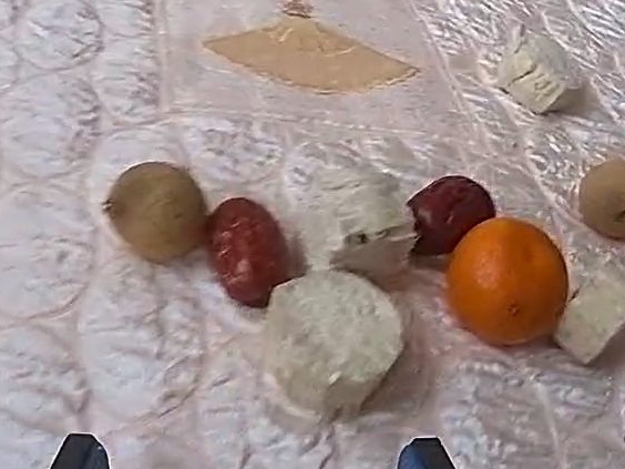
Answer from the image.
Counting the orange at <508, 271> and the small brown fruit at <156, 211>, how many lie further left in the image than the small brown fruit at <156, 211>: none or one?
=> None
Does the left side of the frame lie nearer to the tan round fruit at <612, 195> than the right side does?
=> No
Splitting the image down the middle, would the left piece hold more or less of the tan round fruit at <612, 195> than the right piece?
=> Less
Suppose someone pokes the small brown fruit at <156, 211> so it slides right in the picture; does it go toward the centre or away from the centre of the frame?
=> Toward the centre
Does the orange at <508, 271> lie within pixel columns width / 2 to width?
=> Yes
